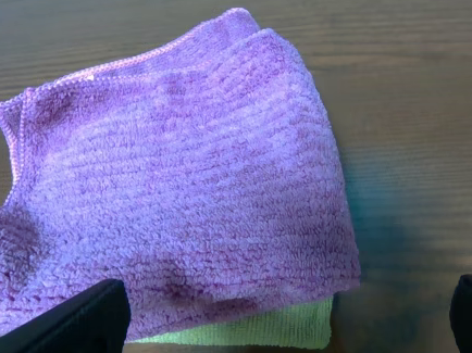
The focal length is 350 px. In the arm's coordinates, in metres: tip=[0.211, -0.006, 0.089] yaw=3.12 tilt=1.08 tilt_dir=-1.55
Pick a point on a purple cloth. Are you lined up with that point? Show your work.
Purple cloth: at (177, 197)
Spot straight below the gripper: (294, 343)
Gap right in the image ~ -0.051 m
Gap up in the image ~ 0.056 m
Image right, in the arm's axes = (cos(yaw), sin(yaw)) = (cos(3.12), sin(3.12)) = (-1.000, 0.022)
Image up, in the arm's axes = (-sin(yaw), cos(yaw)) = (-0.022, -1.000)
Move = gap right * image right + gap up * image up = -0.051 * (-1.000, 0.022) + 0.056 * (-0.022, -1.000) = (0.050, -0.057) m
Target = tip + move = (0.211, -0.006) + (0.050, -0.057) = (0.261, -0.063) m
Length of the move = sqrt(0.050**2 + (-0.057)**2) = 0.076 m
Lined up (within 0.02 m)? 0.076 >= 0.02, so no
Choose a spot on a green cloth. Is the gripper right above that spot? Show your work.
Green cloth: at (294, 326)
Spot straight below the gripper: (294, 343)
Gap right in the image ~ 0.000 m
Gap up in the image ~ 0.007 m
Image right, in the arm's axes = (cos(yaw), sin(yaw)) = (cos(3.12), sin(3.12)) = (-1.000, 0.022)
Image up, in the arm's axes = (-sin(yaw), cos(yaw)) = (-0.022, -1.000)
Move = gap right * image right + gap up * image up = 0.000 * (-1.000, 0.022) + 0.007 * (-0.022, -1.000) = (0.000, -0.007) m
Target = tip + move = (0.211, -0.006) + (0.000, -0.007) = (0.211, -0.013) m
Length of the move = sqrt(0.000**2 + (-0.007)**2) = 0.007 m
Lined up (within 0.02 m)? 0.007 < 0.02, so yes
